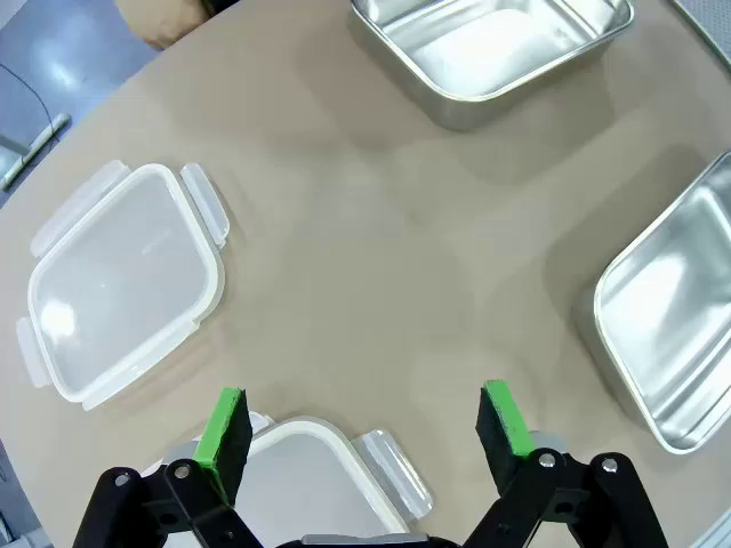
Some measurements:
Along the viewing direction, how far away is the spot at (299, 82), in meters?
Approximately 0.278 meters.
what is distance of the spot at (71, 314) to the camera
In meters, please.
Approximately 0.273 meters.
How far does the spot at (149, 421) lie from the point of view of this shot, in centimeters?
Approximately 26.1 centimeters.
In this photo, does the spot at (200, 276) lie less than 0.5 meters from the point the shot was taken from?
Yes.
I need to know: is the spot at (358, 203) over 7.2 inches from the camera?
Yes.
